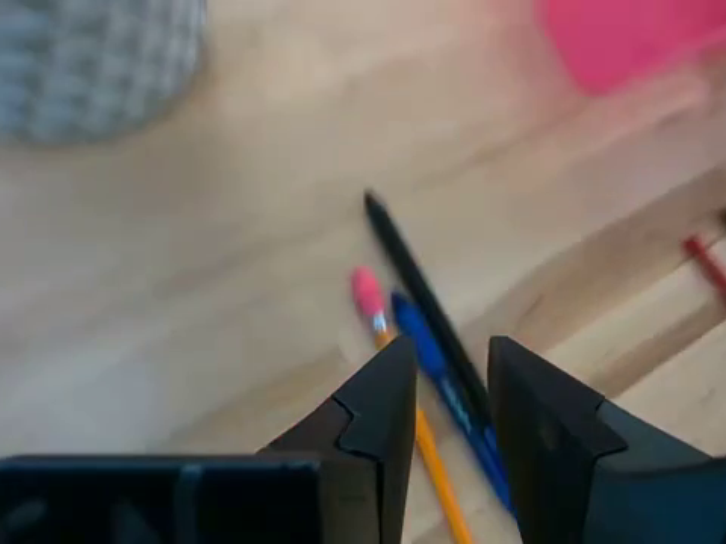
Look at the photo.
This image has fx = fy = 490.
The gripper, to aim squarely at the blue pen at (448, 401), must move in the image down.
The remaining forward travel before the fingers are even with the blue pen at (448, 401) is 11.1 cm.
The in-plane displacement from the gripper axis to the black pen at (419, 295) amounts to 0.8 cm to the left and 3.7 cm down.
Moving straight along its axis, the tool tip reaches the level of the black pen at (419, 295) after 12.9 cm.
